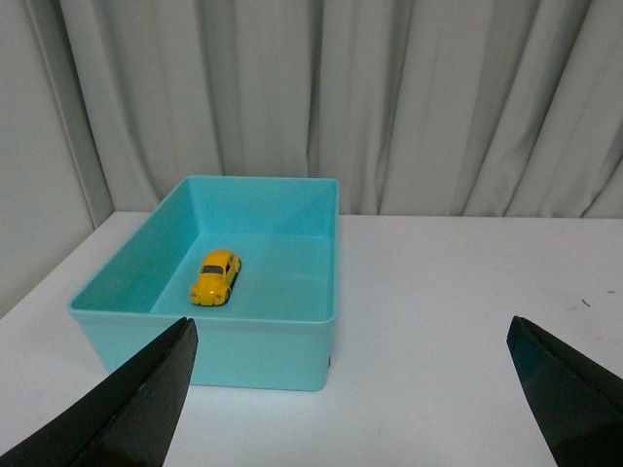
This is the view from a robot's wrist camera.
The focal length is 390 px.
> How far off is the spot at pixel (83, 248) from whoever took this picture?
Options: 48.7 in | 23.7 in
23.7 in
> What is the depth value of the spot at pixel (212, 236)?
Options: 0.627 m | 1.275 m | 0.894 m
0.627 m
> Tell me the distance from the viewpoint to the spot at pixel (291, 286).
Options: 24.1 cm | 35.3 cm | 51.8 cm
51.8 cm
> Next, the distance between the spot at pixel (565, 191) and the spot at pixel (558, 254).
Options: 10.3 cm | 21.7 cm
10.3 cm
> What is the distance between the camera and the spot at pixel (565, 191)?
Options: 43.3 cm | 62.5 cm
62.5 cm
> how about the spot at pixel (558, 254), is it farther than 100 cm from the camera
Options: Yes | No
No
